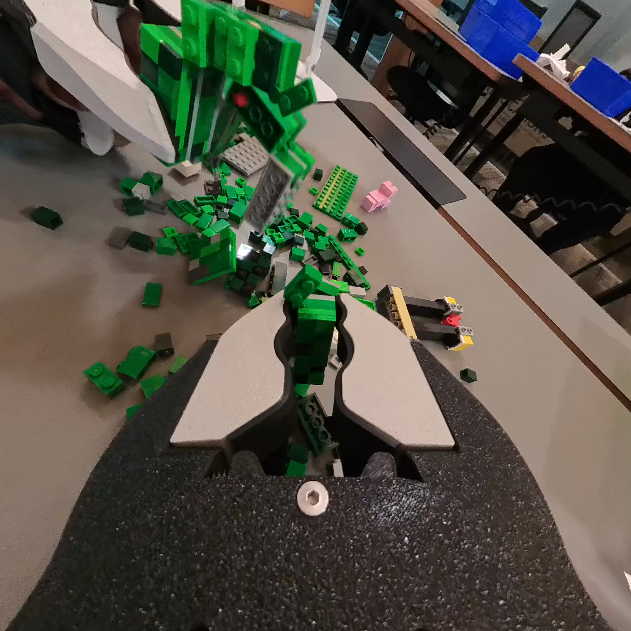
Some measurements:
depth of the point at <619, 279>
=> 2.717 m
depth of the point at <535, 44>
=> 2.440 m
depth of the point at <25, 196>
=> 0.165 m
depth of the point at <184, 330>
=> 0.161 m
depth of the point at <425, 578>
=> 0.040 m
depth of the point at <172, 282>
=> 0.173 m
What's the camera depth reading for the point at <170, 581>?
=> 0.040 m
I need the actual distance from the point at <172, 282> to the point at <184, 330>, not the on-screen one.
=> 0.036 m
